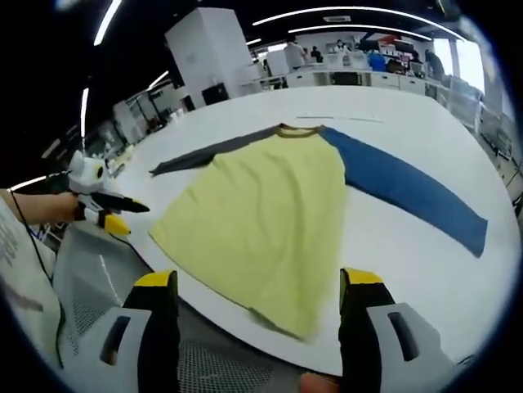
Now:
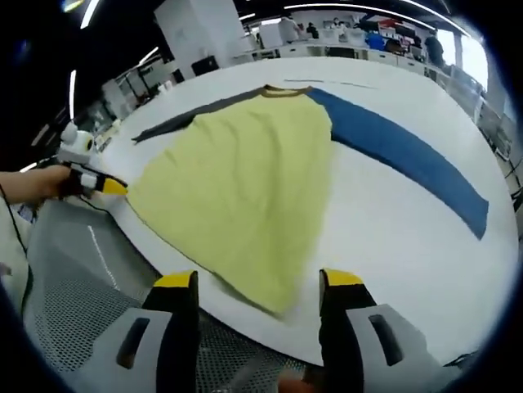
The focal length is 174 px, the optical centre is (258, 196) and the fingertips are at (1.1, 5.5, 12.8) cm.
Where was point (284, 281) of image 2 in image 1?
[307, 310]
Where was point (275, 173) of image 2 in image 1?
[295, 217]
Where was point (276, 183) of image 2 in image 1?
[297, 229]
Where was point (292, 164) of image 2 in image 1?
[310, 208]
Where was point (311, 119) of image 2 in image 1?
[325, 162]
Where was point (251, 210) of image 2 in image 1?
[274, 253]
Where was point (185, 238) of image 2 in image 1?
[215, 276]
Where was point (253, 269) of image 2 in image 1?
[283, 304]
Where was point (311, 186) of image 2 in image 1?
[329, 231]
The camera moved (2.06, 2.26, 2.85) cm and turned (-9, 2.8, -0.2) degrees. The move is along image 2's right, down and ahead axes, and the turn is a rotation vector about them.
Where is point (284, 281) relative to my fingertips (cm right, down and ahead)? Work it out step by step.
Same point in image 1: (307, 310)
Lens distortion: too large to triangulate
Estimated depth ≈ 12.6 cm
Right of the camera ≈ 2.1 cm
Down from the camera ≈ 6.8 cm
From the fingertips = (right, down, depth) - fingertips = (2.1, 6.8, 12.6) - (1.1, 5.5, 12.8) = (1.0, 1.3, -0.2) cm
Would closing now pinch that exact spot? maybe
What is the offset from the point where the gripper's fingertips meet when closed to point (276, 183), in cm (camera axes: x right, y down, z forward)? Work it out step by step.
Same point in image 1: (297, 229)
Lens distortion: too large to triangulate
Estimated depth ≈ 19.0 cm
Right of the camera = (x - centre x) × depth / focal length = (276 - 258) × 19.0 / 174 = 2.0 cm
Down from the camera = (y - centre y) × depth / focal length = (183 - 196) × 19.0 / 174 = -1.4 cm
From the fingertips = (right, down, depth) - fingertips = (2.0, -1.4, 19.0) - (1.1, 5.5, 12.8) = (0.9, -6.9, 6.2) cm
Would closing now pinch that exact spot? no
